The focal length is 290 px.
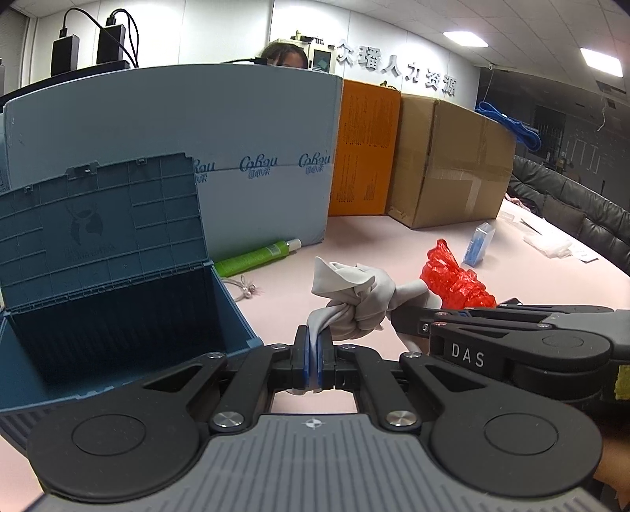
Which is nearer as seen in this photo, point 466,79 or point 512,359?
point 512,359

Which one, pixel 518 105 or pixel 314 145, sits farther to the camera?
pixel 518 105

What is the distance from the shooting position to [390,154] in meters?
0.594

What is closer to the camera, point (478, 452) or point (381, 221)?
point (478, 452)

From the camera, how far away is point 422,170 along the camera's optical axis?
0.545 m

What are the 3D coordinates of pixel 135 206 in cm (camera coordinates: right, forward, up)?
(-15.0, 21.2, 4.9)

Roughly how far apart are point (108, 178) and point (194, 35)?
13.427 ft

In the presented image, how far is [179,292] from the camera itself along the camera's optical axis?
0.242 m

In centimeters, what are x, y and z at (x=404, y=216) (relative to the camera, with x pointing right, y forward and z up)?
(19.8, 61.9, 10.4)

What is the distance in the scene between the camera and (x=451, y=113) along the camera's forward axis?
49.8cm

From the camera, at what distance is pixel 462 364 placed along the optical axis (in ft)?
0.361

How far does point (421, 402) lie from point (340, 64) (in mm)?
4822

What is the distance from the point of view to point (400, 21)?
11.181ft

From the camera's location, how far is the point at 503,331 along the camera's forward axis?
105 millimetres

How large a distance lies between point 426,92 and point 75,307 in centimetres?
597.8

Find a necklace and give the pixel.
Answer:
[246,290]

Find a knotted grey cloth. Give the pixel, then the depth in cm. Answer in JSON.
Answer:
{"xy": [358, 294], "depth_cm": 15.2}

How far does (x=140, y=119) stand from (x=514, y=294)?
613 millimetres

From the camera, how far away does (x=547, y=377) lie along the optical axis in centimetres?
6.7

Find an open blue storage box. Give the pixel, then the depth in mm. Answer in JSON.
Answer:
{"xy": [114, 292], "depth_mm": 206}
